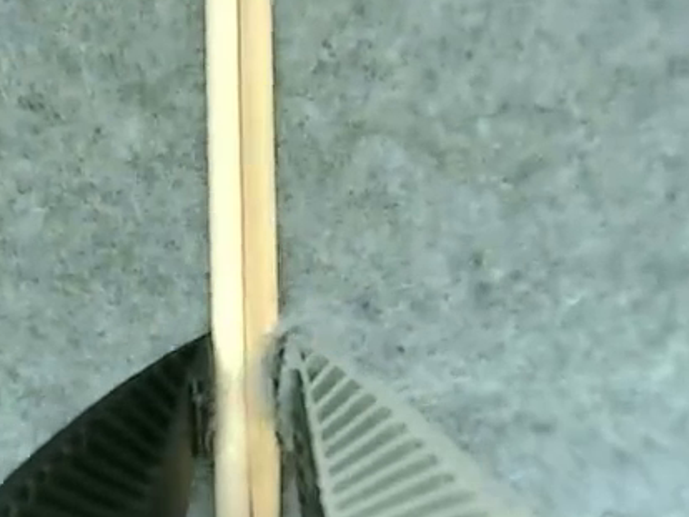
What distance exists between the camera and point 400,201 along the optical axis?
0.144 m

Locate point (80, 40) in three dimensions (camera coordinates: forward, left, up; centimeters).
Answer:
(14.2, 5.1, 4.3)

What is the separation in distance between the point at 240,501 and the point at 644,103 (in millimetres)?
104

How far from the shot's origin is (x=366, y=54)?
0.144m

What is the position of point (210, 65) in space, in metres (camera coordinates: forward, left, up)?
(0.142, 0.026, 0.037)

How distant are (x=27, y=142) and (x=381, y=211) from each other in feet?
0.231

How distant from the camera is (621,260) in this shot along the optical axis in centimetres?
14.6

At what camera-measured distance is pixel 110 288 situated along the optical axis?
5.66 inches

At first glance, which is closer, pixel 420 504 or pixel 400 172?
pixel 420 504

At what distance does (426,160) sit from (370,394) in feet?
0.163

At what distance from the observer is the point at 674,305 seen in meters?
0.147

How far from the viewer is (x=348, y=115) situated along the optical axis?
0.144 metres

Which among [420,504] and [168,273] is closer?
[420,504]

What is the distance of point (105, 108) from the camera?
143 millimetres

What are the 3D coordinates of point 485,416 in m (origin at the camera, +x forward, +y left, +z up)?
(0.145, -0.026, -0.030)

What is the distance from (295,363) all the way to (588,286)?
0.191 ft

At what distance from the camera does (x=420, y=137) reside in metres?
0.144

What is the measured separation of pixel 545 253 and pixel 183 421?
0.074m

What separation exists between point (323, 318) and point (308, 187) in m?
0.025

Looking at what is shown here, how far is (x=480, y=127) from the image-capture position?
0.145 m

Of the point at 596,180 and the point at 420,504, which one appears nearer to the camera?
the point at 420,504
